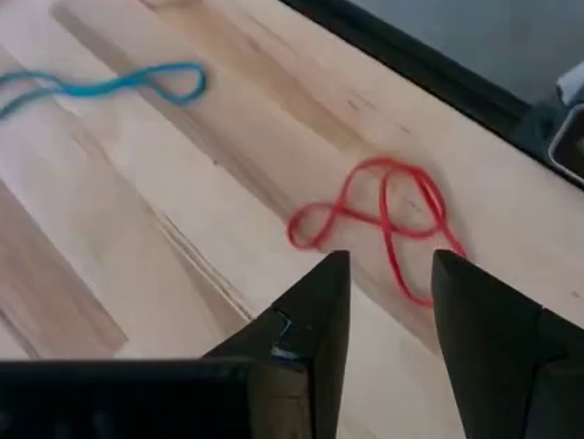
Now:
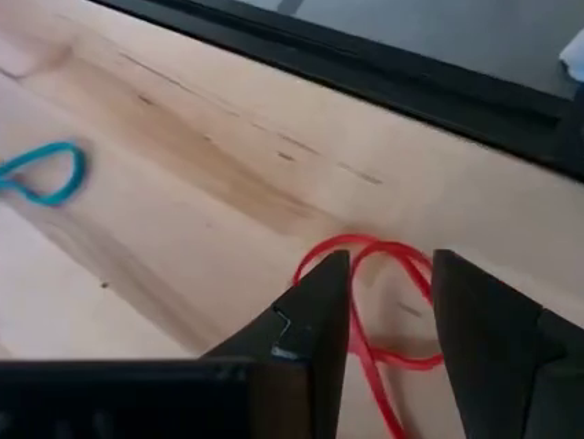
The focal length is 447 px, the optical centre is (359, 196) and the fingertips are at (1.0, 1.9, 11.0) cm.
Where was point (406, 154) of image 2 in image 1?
[428, 118]
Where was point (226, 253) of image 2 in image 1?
[304, 157]
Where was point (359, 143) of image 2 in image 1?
[399, 105]
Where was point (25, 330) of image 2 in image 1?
[153, 183]
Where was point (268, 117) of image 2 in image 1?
[343, 77]
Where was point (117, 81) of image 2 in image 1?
[233, 27]
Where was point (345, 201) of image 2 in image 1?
[386, 139]
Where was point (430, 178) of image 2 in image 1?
[440, 135]
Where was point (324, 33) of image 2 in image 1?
[375, 21]
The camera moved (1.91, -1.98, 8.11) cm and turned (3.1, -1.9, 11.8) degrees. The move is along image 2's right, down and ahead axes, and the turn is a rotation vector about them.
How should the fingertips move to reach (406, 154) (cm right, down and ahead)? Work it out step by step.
In image 1: (428, 118)
Lens distortion: small
Without the rotation = (428, 118) rotated by (-3.1, 1.9, -11.8) degrees = (428, 128)
Disparity in y = 128 − 154 = -26 px
Pixels from centre = 128 − 196 = -68 px
Depth = (focal length × move down − pixels from centre × move ahead) / disparity = (447 × (-1.98) − (-68) × 8.11) / (-26) = (-885.06 − (-551.48)) / (-26) = -333.58 / (-26) = 12.8 cm
Right of the camera = (x − centre x) × depth / focal length = (406 − 359) × 12.8 / 447 = 1.3 cm
Down from the camera = (y − centre y) × depth / focal length = (154 − 196) × 12.8 / 447 = -1.2 cm
Offset = (right, down, depth) − fingertips = (1.3, -1.2, 12.8) − (1.0, 1.9, 11.0) = (0.3, -3.1, 1.8) cm
Would closing now pinch that exact spot? no
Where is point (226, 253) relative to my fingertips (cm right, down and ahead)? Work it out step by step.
In image 1: (304, 157)
Lens distortion: small
Without the rotation = (304, 157) rotated by (-3.1, 1.9, -11.8) degrees = (315, 192)
Disparity in x = 315 − 226 = 89 px
Pixels from centre = 315 − 359 = -44 px
Depth = (focal length × move right − pixels from centre × move ahead) / disparity = (447 × 1.91 − (-44) × 8.11) / 89 = (853.77 − (-356.84)) / 89 = 1210.61 / 89 = 13.6 cm
Right of the camera = (x − centre x) × depth / focal length = (226 − 359) × 13.6 / 447 = -4.0 cm
Down from the camera = (y − centre y) × depth / focal length = (253 − 196) × 13.6 / 447 = 1.7 cm
Offset = (right, down, depth) − fingertips = (-4.0, 1.7, 13.6) − (1.0, 1.9, 11.0) = (-5.0, -0.2, 2.6) cm
Would closing now pinch that exact spot? no
